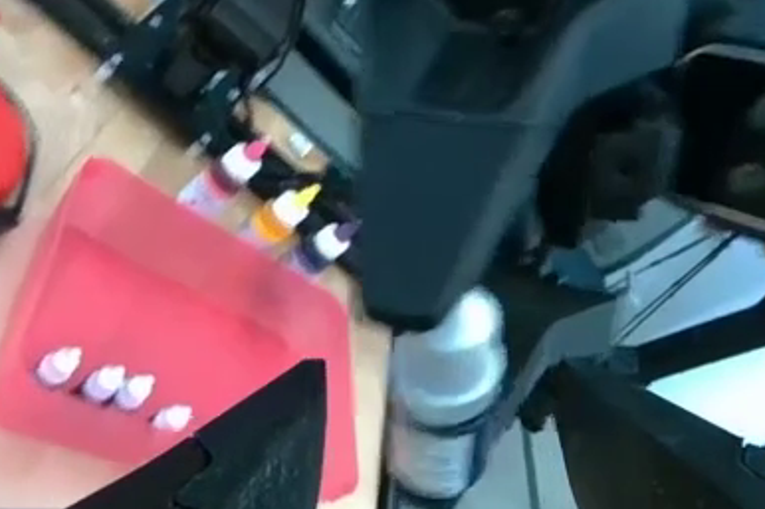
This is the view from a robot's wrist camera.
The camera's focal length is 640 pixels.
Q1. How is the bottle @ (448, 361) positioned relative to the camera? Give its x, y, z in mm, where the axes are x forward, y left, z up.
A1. 97, -12, -14

